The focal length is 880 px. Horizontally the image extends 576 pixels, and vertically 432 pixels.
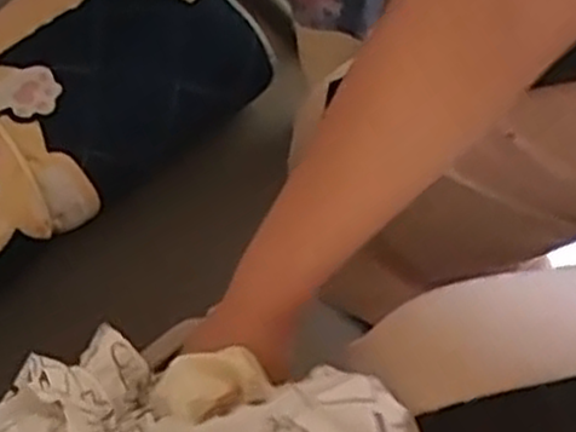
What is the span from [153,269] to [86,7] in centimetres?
31.8

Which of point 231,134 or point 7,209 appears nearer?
point 7,209

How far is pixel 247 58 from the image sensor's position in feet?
3.406

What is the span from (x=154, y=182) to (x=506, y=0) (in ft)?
2.283

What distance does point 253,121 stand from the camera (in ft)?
3.550

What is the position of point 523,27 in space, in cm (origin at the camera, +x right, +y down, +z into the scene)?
(10.4, -8.5, 41.3)

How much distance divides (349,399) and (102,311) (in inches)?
24.18

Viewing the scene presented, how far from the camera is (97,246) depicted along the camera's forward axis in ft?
3.367

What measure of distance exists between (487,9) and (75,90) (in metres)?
0.609

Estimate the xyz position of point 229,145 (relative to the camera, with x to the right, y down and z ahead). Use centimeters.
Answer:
(-7.3, -8.6, 107.8)

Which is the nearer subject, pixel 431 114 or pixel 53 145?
pixel 431 114

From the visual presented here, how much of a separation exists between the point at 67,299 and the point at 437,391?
627 millimetres

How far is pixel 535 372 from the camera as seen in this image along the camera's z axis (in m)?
0.458

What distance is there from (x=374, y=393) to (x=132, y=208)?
0.632 meters

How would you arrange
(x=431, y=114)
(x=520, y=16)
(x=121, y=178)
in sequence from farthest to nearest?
(x=121, y=178)
(x=431, y=114)
(x=520, y=16)

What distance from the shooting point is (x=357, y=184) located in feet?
1.597

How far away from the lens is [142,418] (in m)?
0.527

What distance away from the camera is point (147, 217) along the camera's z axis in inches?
41.38

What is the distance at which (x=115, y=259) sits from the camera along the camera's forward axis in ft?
3.395

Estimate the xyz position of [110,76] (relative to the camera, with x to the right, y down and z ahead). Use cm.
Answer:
(-19.5, -15.3, 95.1)

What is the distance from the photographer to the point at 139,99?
3.195 feet

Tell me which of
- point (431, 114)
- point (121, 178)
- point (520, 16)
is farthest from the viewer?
point (121, 178)

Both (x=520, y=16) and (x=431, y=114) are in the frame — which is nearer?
(x=520, y=16)
